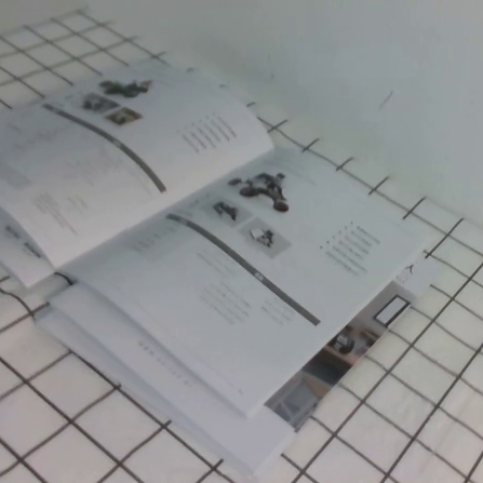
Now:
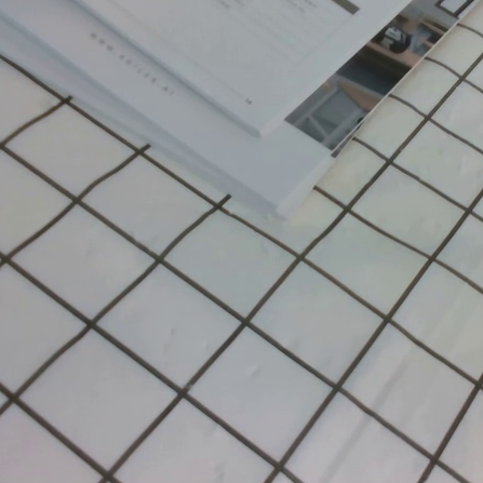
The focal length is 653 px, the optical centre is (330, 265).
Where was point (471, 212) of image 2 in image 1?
[389, 476]
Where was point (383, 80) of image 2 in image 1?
[333, 374]
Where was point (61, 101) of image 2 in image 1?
[113, 387]
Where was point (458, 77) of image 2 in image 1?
[386, 371]
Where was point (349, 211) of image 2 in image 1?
[304, 473]
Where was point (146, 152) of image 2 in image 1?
[168, 427]
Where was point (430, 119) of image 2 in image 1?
[364, 402]
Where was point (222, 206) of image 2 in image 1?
[216, 468]
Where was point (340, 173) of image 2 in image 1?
[300, 443]
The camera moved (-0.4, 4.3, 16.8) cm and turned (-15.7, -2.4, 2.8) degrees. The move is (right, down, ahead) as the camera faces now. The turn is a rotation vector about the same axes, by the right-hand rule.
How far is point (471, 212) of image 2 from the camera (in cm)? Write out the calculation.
In image 1: (389, 476)
Lens distortion: small
Without the rotation = (389, 476) rotated by (15.7, 2.4, -2.8) degrees = (419, 287)
Parallax in y = 287 - 212 = 75 px
Pixels from centre = 287 - 265 = 22 px
Depth = (focal length · move down - pixels from centre · move ahead) / parallax = (653 · 4.3 - 22 · 16.8) / 75 = (2807.9 - 369.6) / 75 = 2438.3 / 75 = 32.5 cm
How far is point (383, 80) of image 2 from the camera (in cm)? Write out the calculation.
In image 1: (333, 374)
Lens distortion: small
Without the rotation = (333, 374) rotated by (15.7, 2.4, -2.8) degrees = (361, 193)
Parallax in y = 193 - 80 = 113 px
Pixels from centre = 193 - 265 = -72 px
Depth = (focal length · move down - pixels from centre · move ahead) / parallax = (653 · 4.3 - (-72) · 16.8) / 113 = (2807.9 - (-1209.6)) / 113 = 4017.5 / 113 = 35.6 cm
